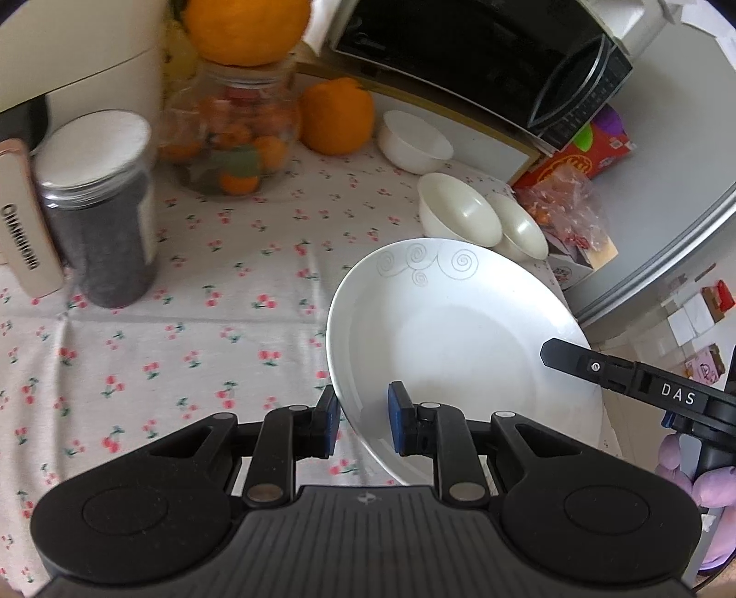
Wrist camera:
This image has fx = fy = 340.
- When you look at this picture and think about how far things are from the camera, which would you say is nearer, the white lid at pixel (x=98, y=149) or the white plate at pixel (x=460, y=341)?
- The white lid.
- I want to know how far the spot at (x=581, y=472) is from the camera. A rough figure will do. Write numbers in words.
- Six centimetres.
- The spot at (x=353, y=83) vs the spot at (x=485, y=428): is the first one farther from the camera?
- Yes.
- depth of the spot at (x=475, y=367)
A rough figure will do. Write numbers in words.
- Nineteen centimetres.
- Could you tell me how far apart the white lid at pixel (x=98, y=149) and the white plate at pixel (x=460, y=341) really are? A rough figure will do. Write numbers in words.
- Twenty-three centimetres.
